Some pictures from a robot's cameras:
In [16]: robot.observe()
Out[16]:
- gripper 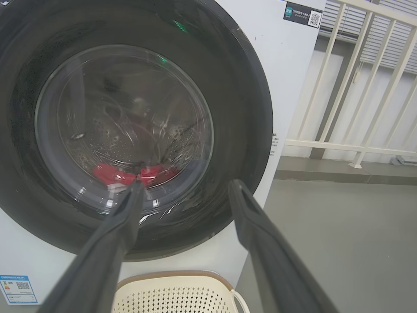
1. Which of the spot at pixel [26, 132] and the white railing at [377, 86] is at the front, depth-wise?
the spot at pixel [26, 132]
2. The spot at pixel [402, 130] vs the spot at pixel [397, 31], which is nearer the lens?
the spot at pixel [397, 31]
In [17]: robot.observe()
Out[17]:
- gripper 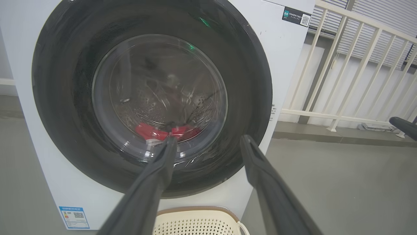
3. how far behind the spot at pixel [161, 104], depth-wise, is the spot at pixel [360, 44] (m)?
approx. 0.78 metres
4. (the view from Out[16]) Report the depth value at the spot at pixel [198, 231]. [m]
approx. 0.41 metres
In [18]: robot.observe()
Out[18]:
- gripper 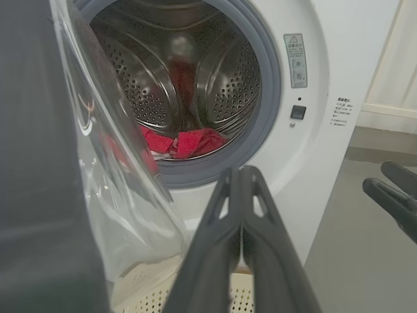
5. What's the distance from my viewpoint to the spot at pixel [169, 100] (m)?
approx. 0.84 metres
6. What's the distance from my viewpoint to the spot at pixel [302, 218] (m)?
approx. 0.57 metres
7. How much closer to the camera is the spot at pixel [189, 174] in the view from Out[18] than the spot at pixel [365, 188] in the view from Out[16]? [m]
0.87 metres
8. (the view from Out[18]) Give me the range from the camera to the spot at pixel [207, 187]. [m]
approx. 0.54 metres
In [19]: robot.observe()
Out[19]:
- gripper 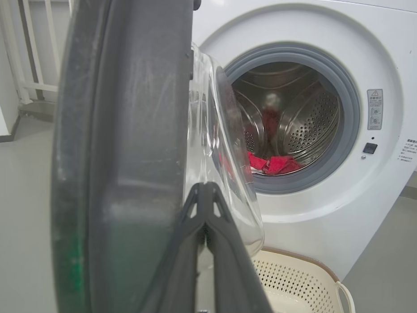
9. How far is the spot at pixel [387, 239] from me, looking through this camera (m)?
approx. 0.86 metres
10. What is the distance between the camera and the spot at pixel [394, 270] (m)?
approx. 0.72 metres
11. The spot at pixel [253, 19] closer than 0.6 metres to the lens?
yes
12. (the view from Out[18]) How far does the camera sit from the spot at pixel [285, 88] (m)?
approx. 0.46 metres
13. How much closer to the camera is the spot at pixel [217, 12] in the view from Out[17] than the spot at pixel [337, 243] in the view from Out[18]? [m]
0.62 metres
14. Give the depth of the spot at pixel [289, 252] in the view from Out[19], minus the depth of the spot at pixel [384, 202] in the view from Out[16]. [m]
-0.67 metres
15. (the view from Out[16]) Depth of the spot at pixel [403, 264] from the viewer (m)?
approx. 0.84 metres
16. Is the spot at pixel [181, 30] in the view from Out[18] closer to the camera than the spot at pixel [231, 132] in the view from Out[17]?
no
